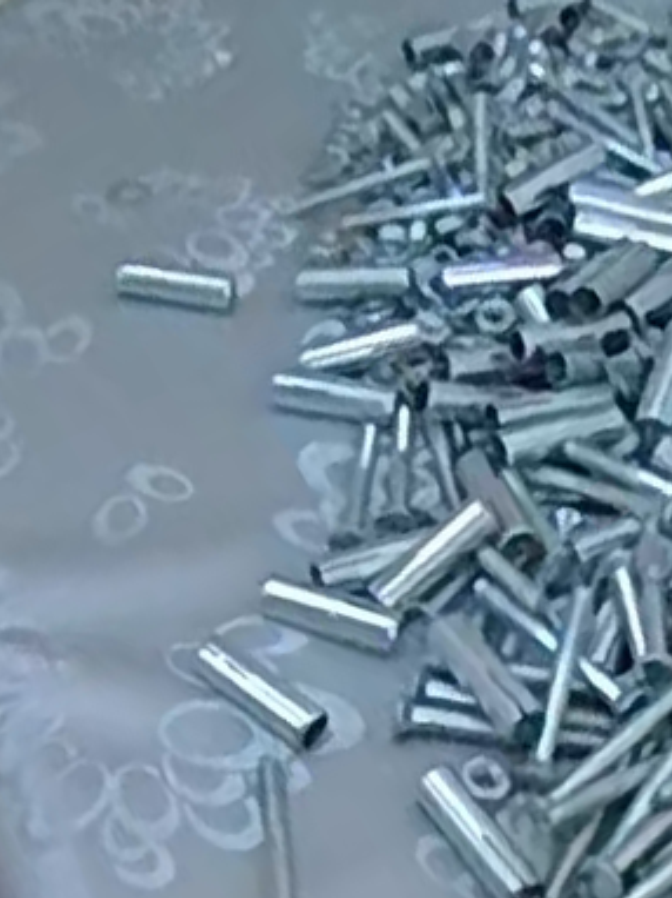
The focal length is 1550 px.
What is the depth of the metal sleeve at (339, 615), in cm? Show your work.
Edges: (261, 593), (399, 635)
Actual span: about 4.0 cm
Apparent span = sqrt((399 - 261)^2 + (635 - 593)^2) = 144 px
Depth = focal length * actual span / apparent span = 1550 * 4.0 / 144 = 43.1 cm
